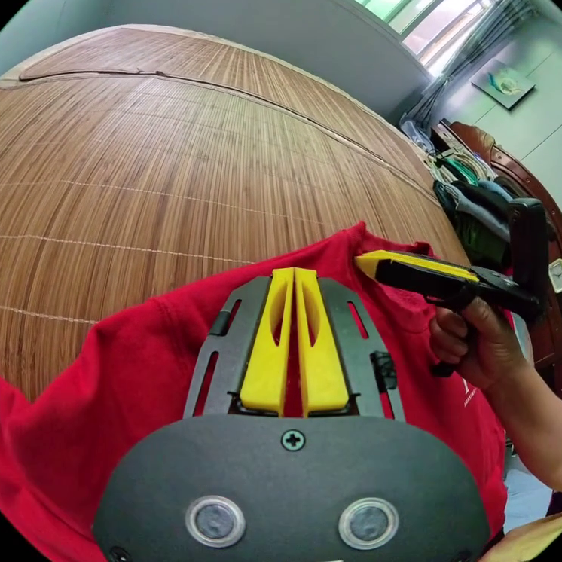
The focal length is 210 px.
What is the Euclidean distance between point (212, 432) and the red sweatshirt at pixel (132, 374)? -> 7.6 centimetres
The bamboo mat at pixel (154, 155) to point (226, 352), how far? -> 20.8 centimetres
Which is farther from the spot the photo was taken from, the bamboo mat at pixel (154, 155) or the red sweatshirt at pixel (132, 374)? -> The bamboo mat
